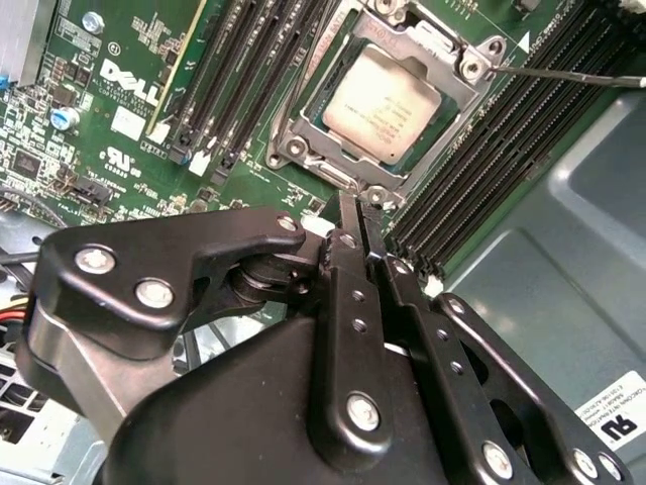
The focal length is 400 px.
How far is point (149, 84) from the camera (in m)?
0.18
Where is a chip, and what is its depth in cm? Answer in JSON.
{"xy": [382, 106], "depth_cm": 17.5}
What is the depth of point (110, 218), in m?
0.21
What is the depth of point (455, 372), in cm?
8.4
